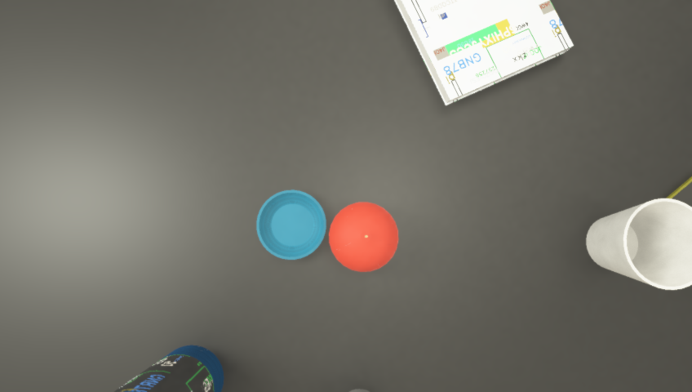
the cup at x=647, y=243 depth (from camera)	0.502 m.
depth of the bowl at x=291, y=224	0.506 m.
the cup at x=647, y=243 distance from the bowl at x=291, y=224	0.419 m.
estimated depth of the surface at x=526, y=380	0.499 m.
farther from camera (the surface at x=670, y=194 vs the surface at x=379, y=227)	The surface at x=670, y=194.
measured depth of the surface at x=553, y=365	0.501 m.
3D distance between the surface at x=371, y=233 and the surface at x=567, y=346	0.280 m.
